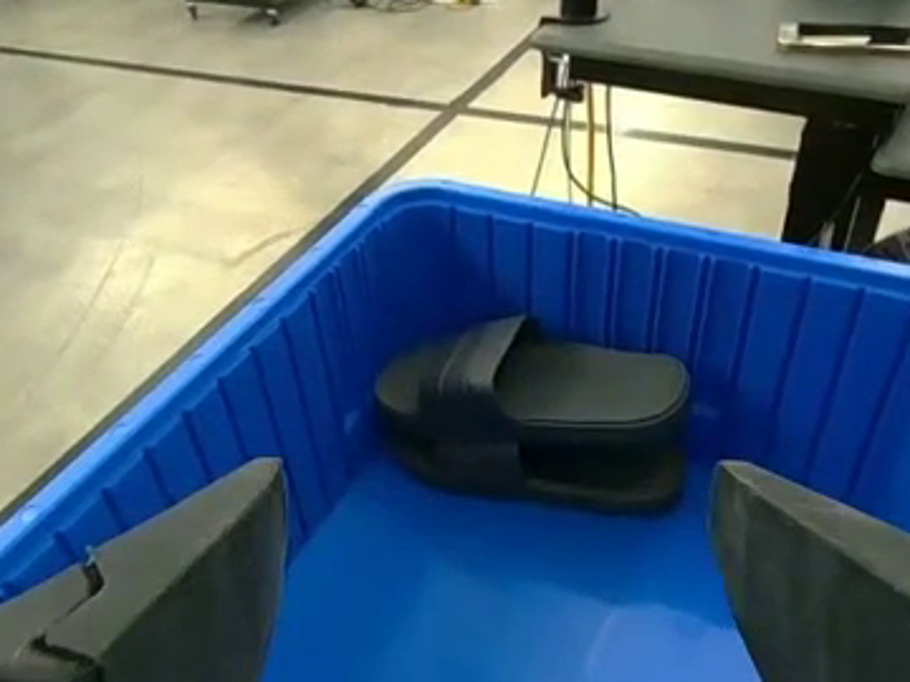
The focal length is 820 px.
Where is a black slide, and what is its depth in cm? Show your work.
Location: (534, 418)
Endpoints: (377, 389), (680, 429)
Apparent size = √((680 - 377)² + (429 - 389)²) = 306 px
Real size ≈ 22.8 cm
Depth = focal length × real size / apparent size = 820 × 22.8 / 306 = 61.1 cm
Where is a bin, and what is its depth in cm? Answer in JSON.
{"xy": [506, 655], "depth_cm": 53.7}
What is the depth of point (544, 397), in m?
0.58
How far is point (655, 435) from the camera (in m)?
0.55
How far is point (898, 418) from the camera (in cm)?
51.8
